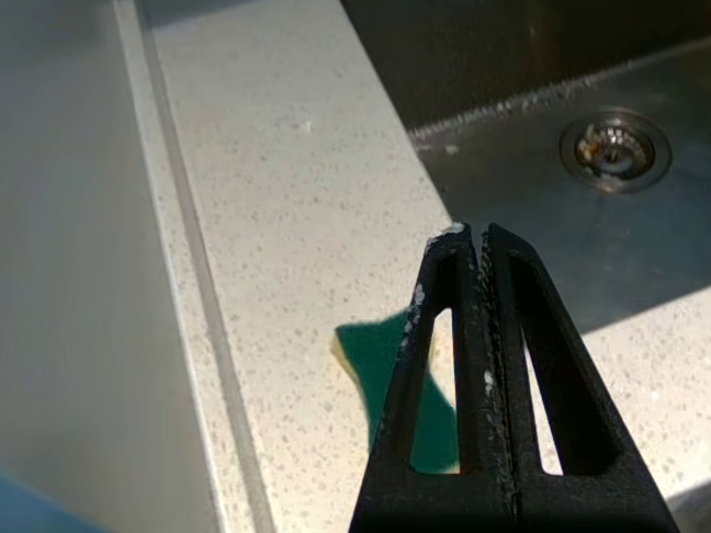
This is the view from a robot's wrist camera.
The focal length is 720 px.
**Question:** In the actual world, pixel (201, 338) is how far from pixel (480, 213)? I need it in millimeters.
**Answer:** Roughly 424mm in a straight line.

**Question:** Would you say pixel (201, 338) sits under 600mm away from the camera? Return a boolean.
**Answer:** True

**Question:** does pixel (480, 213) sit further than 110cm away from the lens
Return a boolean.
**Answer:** False

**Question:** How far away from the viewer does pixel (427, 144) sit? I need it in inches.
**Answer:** It's 30.6in away.

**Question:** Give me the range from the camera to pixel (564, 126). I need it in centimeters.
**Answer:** Pixel (564, 126) sits about 78.2cm away.

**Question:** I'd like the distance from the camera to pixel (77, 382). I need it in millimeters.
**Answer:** I'd estimate 220mm.

